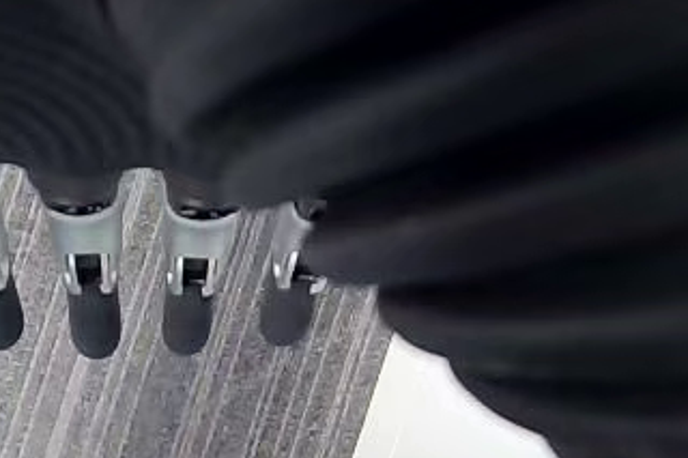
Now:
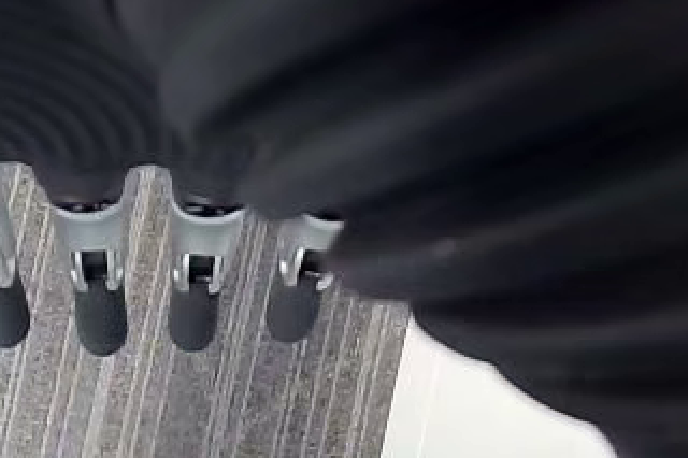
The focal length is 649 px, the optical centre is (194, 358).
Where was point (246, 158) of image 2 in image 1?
on the gripper
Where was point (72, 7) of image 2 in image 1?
on the gripper
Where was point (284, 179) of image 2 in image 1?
on the gripper
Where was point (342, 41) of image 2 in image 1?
on the gripper
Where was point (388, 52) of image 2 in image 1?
on the gripper
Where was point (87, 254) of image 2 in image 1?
on the gripper
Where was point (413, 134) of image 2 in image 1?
on the gripper
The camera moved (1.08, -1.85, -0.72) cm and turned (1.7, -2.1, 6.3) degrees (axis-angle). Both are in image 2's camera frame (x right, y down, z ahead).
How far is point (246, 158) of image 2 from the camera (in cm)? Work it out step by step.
Match in image 1: it moves with the camera, so can't triangulate
Depth ≈ 7.6 cm
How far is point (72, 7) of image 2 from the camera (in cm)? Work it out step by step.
Match in image 1: it moves with the camera, so can't triangulate
Depth ≈ 6.3 cm
